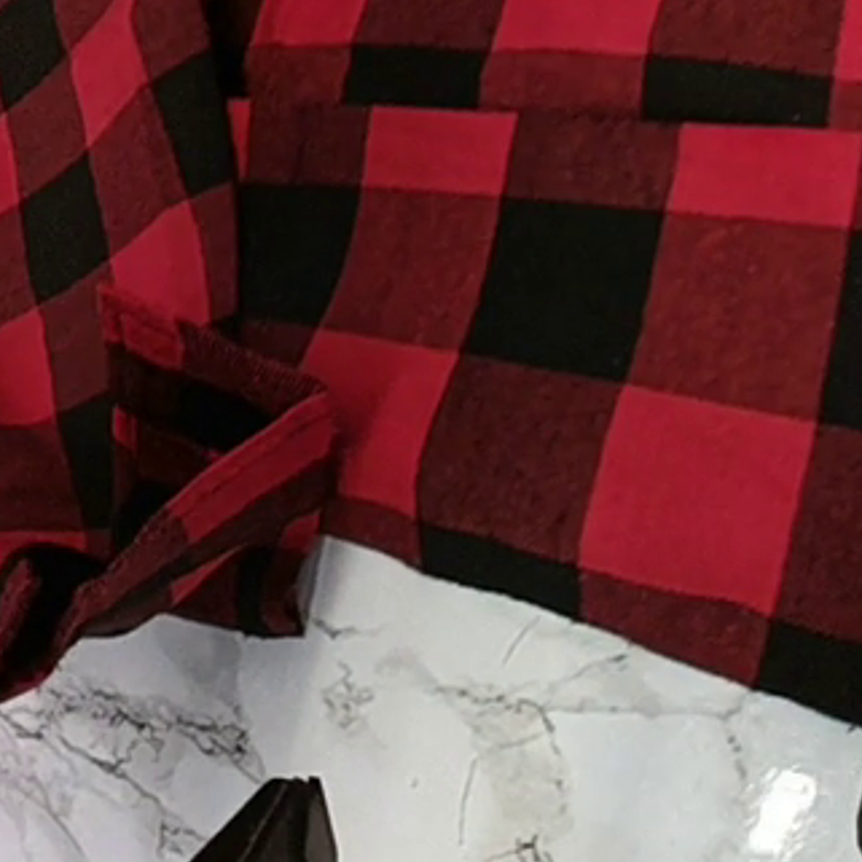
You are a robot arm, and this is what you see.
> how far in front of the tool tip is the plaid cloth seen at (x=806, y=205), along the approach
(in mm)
112 millimetres
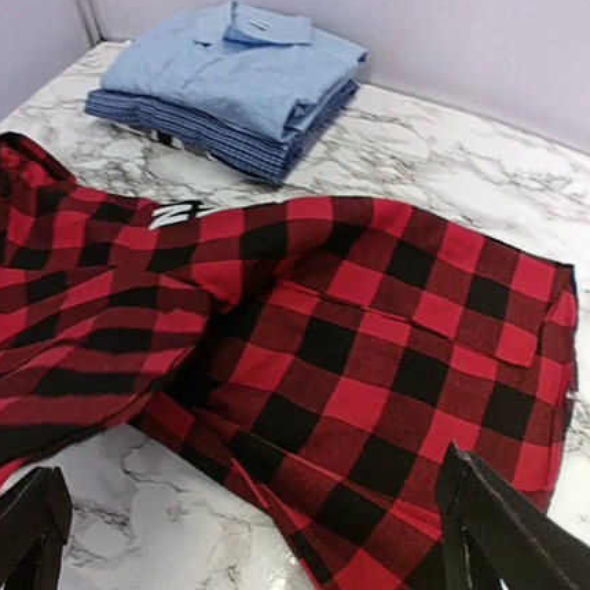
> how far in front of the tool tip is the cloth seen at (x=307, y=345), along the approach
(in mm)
246 millimetres
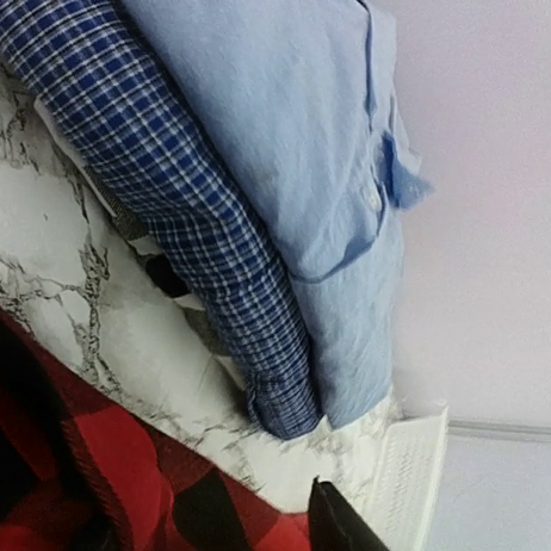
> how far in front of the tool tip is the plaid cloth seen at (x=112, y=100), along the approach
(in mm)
53 millimetres
